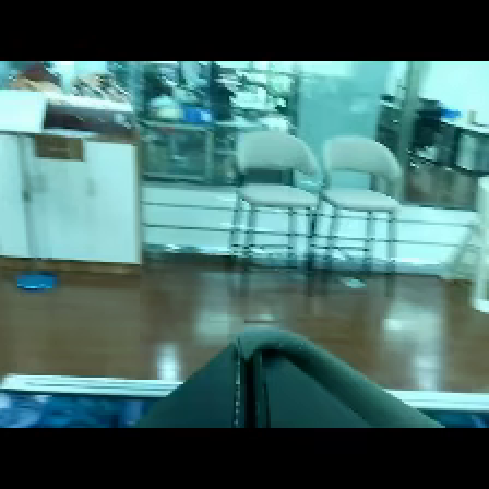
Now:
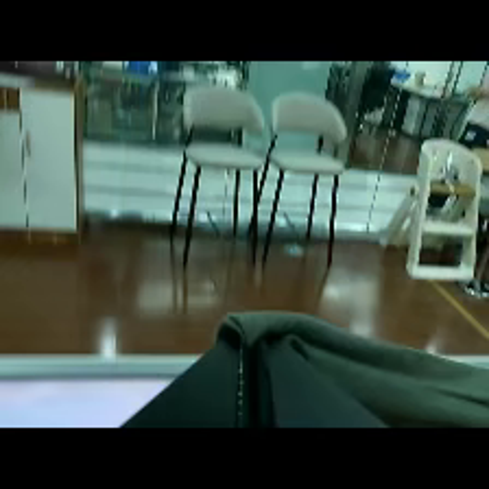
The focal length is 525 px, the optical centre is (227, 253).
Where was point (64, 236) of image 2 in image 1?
[125, 269]
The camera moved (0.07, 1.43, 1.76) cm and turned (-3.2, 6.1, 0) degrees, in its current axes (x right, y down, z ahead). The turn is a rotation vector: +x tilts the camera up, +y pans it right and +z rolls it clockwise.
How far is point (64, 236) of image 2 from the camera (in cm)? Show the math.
Match in image 1: (125, 269)
Lens distortion: small
Without the rotation = (125, 269) rotated by (3.2, -6.1, 0) degrees = (66, 240)
Disparity in y = 240 − 236 = 4 px, too small to triangulate
Estimated depth ≈ 256.3 cm
